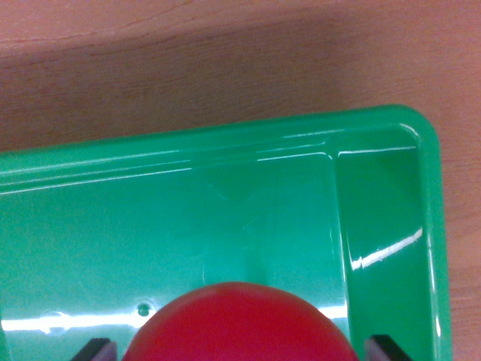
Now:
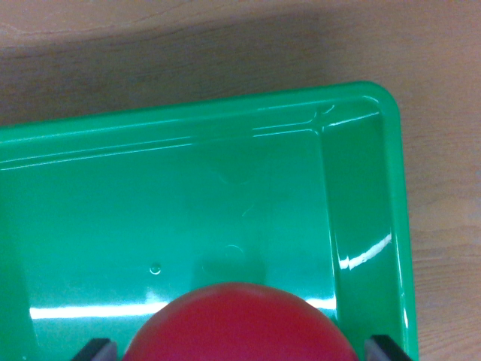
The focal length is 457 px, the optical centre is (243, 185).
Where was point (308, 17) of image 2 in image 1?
[321, 23]
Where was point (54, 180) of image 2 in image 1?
[26, 210]
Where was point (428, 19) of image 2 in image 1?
[460, 25]
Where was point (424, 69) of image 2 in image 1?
[455, 83]
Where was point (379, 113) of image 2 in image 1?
[415, 144]
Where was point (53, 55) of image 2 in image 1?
[25, 66]
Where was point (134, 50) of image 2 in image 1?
[119, 61]
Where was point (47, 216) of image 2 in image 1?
[19, 252]
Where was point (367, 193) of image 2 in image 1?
[395, 236]
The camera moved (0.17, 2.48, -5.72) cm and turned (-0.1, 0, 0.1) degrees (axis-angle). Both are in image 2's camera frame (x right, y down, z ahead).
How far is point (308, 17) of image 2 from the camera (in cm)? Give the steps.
Same point in image 1: (321, 23)
Lens distortion: small
Without the rotation = (321, 23) rotated by (0.1, 0, -0.1) degrees = (321, 22)
Parallax in x = 321 - 308 = 13 px
Pixels from centre = 321 - 243 = 78 px
Depth = (focal length × move right - pixels from centre × move ahead) / parallax = (457 × 0.17 - 78 × (-5.72)) / 13 = (77.69 - (-446.16)) / 13 = 523.85 / 13 = 40.3 cm
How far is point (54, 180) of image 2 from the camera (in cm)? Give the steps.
Same point in image 1: (26, 210)
Lens distortion: small
Without the rotation = (26, 210) rotated by (0.1, 0, -0.1) degrees = (26, 210)
Parallax in y = 210 - 180 = 30 px
Pixels from centre = 210 - 185 = 25 px
Depth = (focal length × move down - pixels from centre × move ahead) / parallax = (457 × 2.48 - 25 × (-5.72)) / 30 = (1133.36 - (-143)) / 30 = 1276.36 / 30 = 42.5 cm
